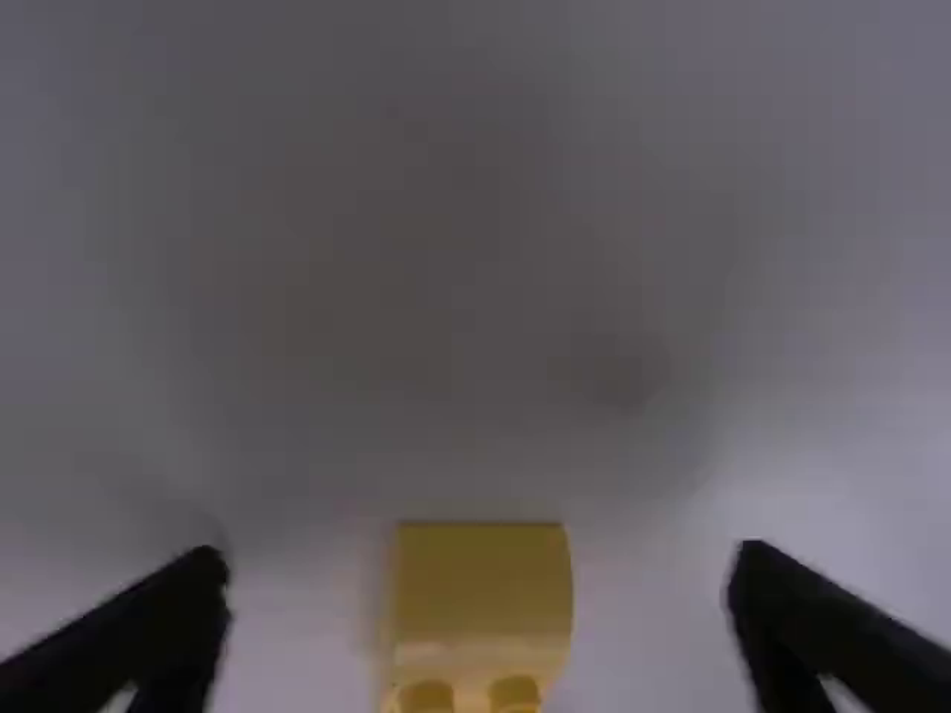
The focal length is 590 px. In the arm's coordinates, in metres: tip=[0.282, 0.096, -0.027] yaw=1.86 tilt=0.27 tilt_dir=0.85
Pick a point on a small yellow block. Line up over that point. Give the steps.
Small yellow block: at (479, 602)
Going straight down, the gripper lands at: (473, 529)
Offset right in the image ≈ 0.000 m
Offset up in the image ≈ -0.008 m
Image right, in the arm's axes = (cos(yaw), sin(yaw)) = (cos(1.86), sin(1.86)) = (-0.285, 0.958)
Image up, in the arm's axes = (-sin(yaw), cos(yaw)) = (-0.958, -0.285)
Move = offset right · image right + offset up · image up = 0.000 · (-0.285, 0.958) + (-0.008) · (-0.958, -0.285) = (0.008, 0.002) m
Goal = tip + move = (0.282, 0.096) + (0.008, 0.002) = (0.290, 0.098) m
Distance to move = √(0.008² + 0.002²) = 0.008 m
Lined up already (within 0.02 m)? 0.008 < 0.02, so yes
